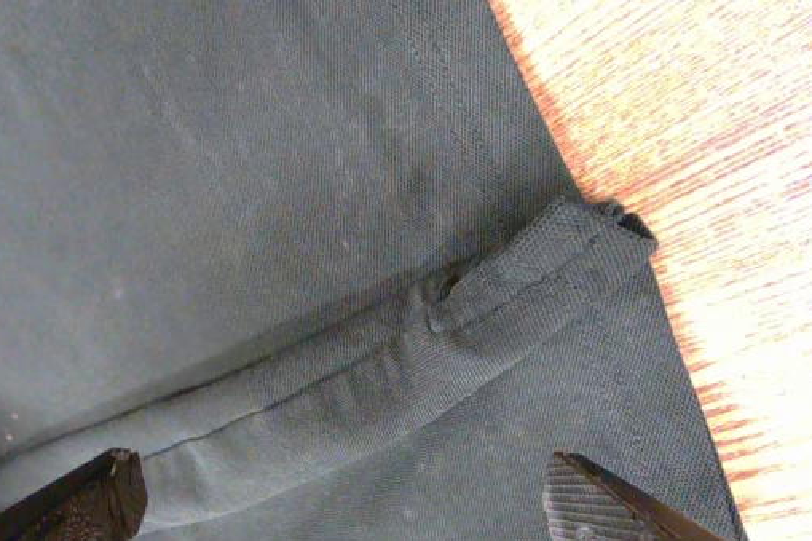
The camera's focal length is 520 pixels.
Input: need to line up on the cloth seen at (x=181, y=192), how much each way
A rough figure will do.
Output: 6 centimetres to the left and 3 centimetres up, roughly.
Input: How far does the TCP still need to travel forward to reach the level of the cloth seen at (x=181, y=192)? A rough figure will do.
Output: 10 centimetres.
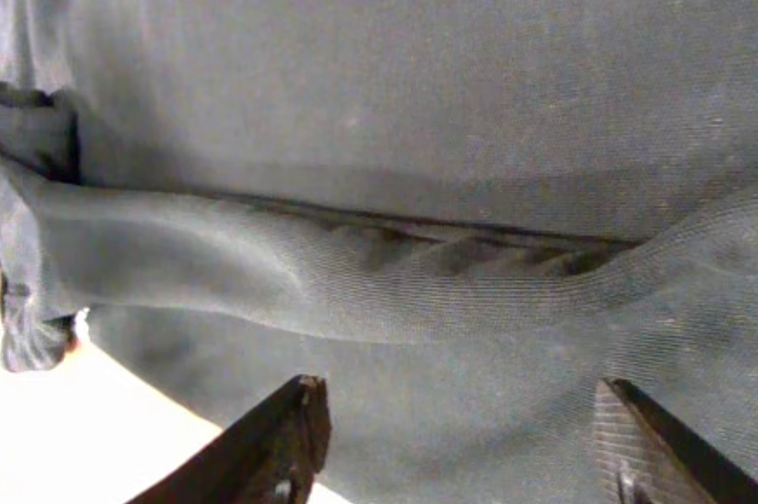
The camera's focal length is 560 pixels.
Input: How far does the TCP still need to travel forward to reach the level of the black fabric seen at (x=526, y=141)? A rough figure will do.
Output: 7 centimetres.
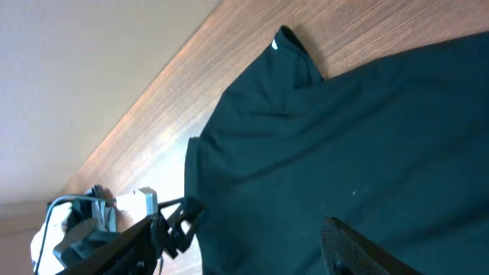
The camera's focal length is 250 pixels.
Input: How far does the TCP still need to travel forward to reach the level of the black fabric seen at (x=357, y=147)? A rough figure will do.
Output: 24 centimetres.
